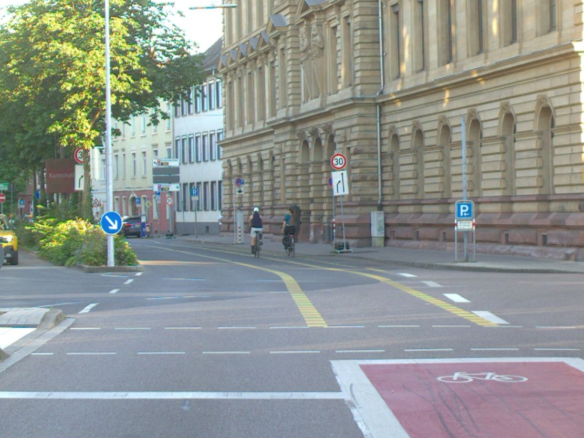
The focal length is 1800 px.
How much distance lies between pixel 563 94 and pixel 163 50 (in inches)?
561

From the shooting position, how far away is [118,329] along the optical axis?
22559 millimetres

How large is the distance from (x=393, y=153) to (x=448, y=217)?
316 inches

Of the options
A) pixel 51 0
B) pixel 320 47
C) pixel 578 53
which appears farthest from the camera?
pixel 320 47

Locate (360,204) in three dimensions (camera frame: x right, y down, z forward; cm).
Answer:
(272, -57, 7194)

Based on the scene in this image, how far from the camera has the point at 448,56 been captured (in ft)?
206

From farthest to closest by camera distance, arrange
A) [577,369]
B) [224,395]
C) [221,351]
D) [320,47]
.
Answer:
[320,47]
[221,351]
[577,369]
[224,395]

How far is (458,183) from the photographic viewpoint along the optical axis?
61.9 meters

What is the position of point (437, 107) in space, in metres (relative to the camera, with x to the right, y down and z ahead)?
(5.16, -3.91, 63.67)

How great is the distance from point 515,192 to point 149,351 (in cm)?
3708

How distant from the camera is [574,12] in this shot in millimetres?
50010

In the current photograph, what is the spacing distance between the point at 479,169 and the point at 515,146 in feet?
16.2

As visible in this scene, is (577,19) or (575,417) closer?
(575,417)

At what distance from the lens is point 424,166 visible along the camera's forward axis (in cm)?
6603

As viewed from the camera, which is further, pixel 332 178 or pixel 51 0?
pixel 332 178

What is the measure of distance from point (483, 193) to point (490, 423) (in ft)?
151

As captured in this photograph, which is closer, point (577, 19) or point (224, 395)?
point (224, 395)

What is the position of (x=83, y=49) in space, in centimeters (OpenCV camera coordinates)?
(-635, -512, 5484)

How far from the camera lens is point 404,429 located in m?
12.5

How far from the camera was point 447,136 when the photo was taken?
62.7 metres

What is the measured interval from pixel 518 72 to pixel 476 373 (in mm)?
38971

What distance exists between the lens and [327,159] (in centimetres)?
7957

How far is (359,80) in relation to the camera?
7238 cm
